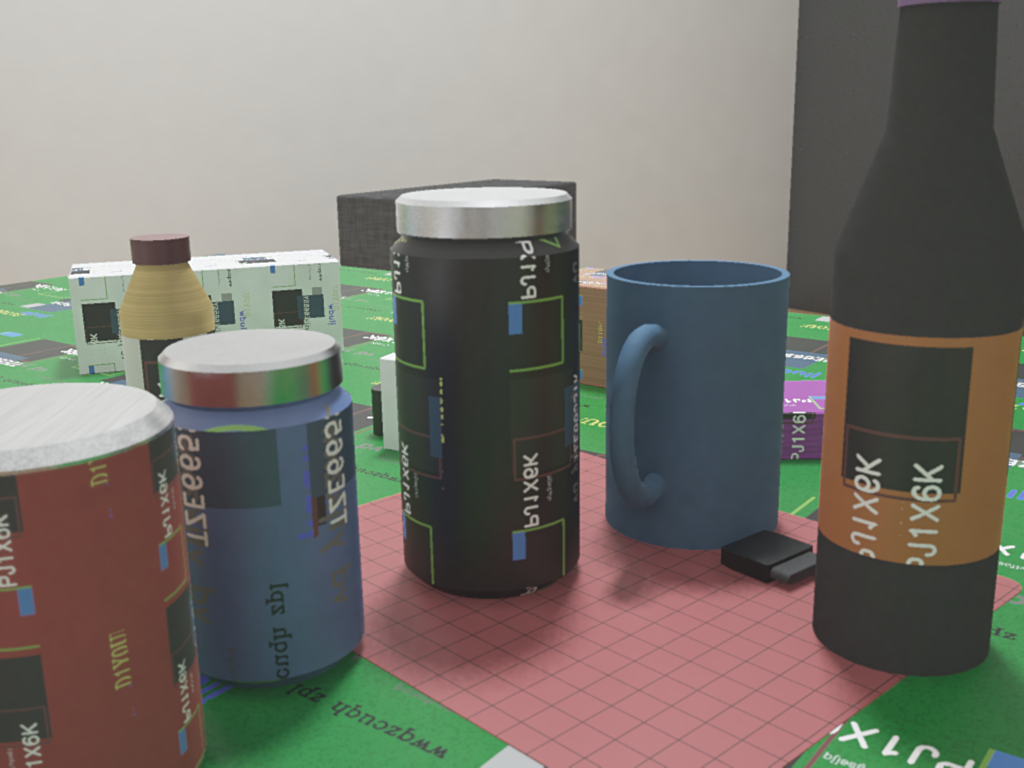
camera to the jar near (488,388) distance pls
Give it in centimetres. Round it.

Estimated at 39 cm.

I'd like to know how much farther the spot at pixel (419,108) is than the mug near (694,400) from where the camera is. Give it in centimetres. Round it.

Approximately 261 cm.

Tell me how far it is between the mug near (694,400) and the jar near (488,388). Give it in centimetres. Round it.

About 10 cm, straight-line.

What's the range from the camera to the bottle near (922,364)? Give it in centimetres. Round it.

33 cm from the camera.

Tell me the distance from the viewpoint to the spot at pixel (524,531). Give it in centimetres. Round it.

Close to 41 cm.

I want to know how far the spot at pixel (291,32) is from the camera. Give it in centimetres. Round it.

278 cm, roughly.

